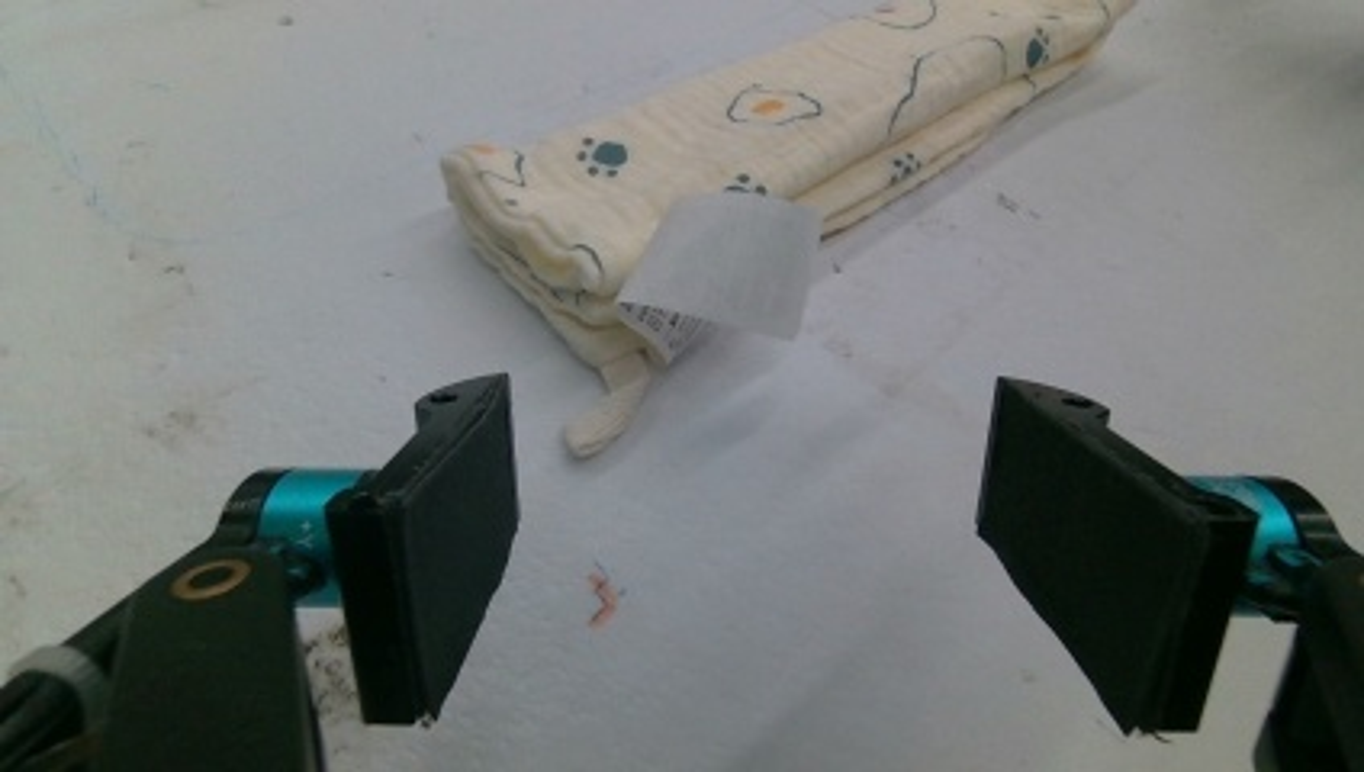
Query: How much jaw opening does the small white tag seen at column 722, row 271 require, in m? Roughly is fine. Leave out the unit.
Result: 0.03
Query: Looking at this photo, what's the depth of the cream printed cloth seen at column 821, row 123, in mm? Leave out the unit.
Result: 210
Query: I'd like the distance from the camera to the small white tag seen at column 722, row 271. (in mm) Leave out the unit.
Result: 152
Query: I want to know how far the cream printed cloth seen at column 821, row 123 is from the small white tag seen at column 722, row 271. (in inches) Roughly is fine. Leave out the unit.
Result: 3
